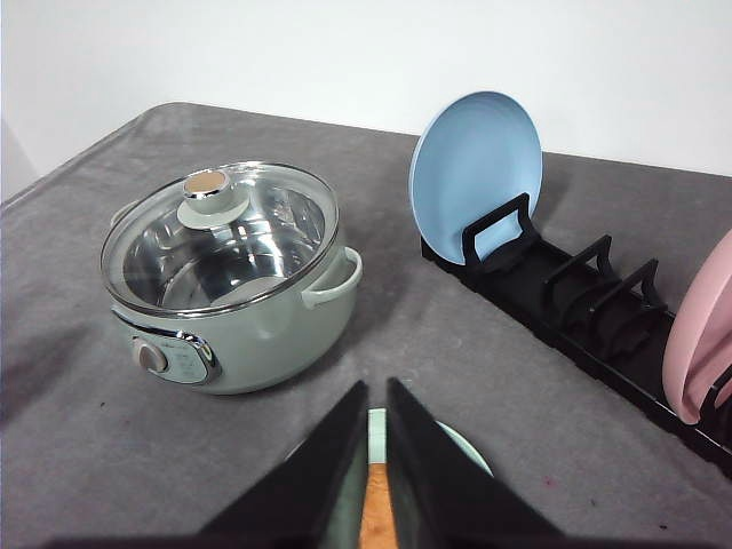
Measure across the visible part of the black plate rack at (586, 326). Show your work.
Real size ≈ 12.1 cm
Edge pixels: (575, 361), (646, 262)
Size in pixels = √((646 - 575)² + (361 - 262)²) = 122 px
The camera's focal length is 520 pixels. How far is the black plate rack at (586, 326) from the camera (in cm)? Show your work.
Depth = focal length · real size / size in pixels = 520 · 12.1 / 122 = 51.6 cm
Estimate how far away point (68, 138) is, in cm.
137.3
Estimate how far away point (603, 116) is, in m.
0.759
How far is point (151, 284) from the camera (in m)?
0.553
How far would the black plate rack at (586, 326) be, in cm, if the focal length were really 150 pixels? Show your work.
Depth = focal length · real size / size in pixels = 150 · 12.1 / 122 = 14.9 cm
